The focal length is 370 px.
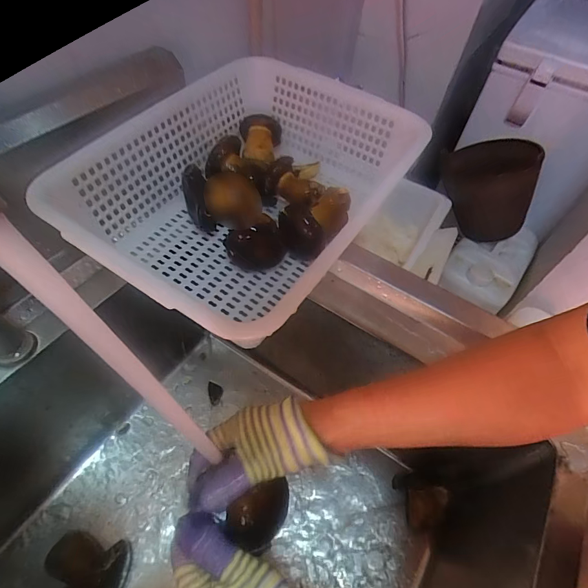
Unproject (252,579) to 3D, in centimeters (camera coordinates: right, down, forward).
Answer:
(-2.8, 19.5, 25.4)

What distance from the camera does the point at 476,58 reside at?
1.098 m

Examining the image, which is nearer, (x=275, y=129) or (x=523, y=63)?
(x=275, y=129)

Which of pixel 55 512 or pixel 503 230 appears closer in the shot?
pixel 55 512

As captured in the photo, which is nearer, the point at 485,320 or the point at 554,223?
the point at 485,320

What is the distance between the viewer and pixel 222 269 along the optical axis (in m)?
0.456

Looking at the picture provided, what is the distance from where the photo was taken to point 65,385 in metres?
0.551

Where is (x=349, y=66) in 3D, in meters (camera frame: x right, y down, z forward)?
(0.157, -0.645, 1.056)

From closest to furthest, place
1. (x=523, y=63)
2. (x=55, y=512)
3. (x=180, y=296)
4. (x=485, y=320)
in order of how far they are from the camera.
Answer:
1. (x=180, y=296)
2. (x=485, y=320)
3. (x=55, y=512)
4. (x=523, y=63)

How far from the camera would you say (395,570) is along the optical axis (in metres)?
0.513

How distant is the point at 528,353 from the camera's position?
0.973ft

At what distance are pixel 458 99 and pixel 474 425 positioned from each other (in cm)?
112.7

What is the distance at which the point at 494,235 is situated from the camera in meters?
1.084

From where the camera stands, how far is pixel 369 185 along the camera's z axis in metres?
0.536

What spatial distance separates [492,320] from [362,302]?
149mm

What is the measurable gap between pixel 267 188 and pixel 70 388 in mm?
414

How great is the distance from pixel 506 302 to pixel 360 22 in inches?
32.18

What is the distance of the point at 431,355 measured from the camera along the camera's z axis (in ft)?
1.398

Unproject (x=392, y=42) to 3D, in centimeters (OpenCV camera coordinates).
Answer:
(29.4, -74.9, 111.2)

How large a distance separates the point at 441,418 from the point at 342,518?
335 millimetres

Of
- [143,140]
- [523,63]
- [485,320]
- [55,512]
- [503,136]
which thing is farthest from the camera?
[503,136]

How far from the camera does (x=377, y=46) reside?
1.081 meters

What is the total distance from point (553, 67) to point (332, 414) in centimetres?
103.2
